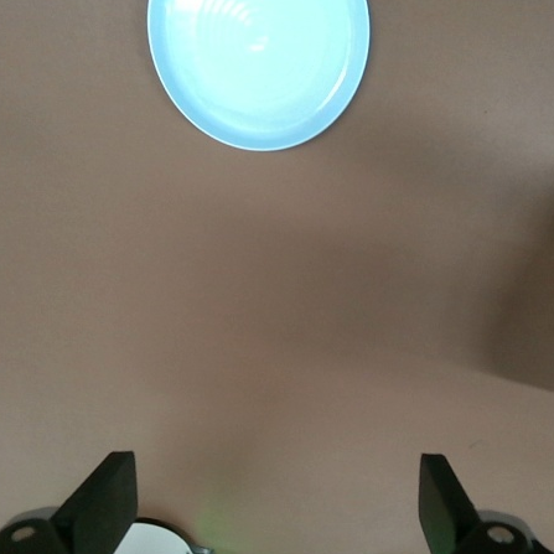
1. In the wrist-mounted camera's picture, how far above or below the tool's aim does the light blue plate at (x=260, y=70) appear?
Move 9.5 inches up.
2. How far to the left or right of where the gripper is pointing is the light blue plate?
Should be 1.2 inches to the left.
3. How far must I push the gripper forward so the fingertips line up with the light blue plate?
Something like 11.1 inches.
